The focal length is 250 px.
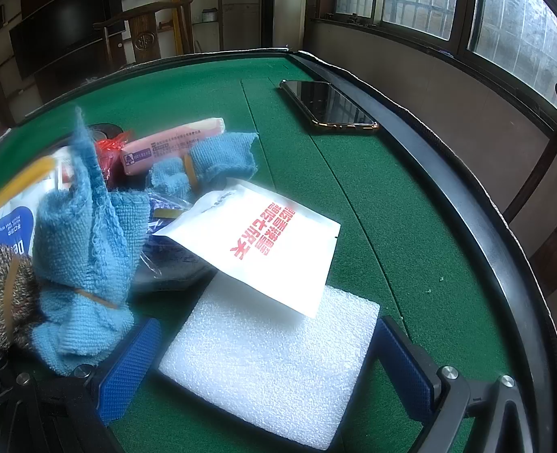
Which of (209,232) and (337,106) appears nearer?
(209,232)

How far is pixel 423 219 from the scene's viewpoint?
170 millimetres

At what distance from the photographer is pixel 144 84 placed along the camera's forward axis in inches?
14.99

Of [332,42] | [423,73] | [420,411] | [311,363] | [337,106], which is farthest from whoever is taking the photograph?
[332,42]

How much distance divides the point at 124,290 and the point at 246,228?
0.211 ft

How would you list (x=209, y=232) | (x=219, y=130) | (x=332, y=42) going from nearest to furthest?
(x=209, y=232)
(x=219, y=130)
(x=332, y=42)

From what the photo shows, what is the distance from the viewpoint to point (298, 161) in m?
0.204

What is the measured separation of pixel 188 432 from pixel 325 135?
0.847 ft

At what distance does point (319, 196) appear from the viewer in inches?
6.92

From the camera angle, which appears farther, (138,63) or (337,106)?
(138,63)

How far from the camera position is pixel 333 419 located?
0.240 ft

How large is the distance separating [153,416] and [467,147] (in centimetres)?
106.5

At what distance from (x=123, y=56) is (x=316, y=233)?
2.611m

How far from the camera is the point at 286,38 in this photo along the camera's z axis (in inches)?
61.56

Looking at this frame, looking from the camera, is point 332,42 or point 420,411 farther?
point 332,42

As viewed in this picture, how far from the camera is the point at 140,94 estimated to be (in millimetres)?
338

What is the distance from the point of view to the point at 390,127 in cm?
25.3

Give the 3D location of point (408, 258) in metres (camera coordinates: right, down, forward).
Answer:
(0.084, 0.019, 0.145)

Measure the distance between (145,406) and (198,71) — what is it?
1.763ft

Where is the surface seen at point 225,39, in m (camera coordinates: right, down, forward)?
(-0.423, -1.652, 1.700)

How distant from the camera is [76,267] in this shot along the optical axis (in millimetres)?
65

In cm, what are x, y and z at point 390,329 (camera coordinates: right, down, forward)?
(4.9, 4.3, 9.3)
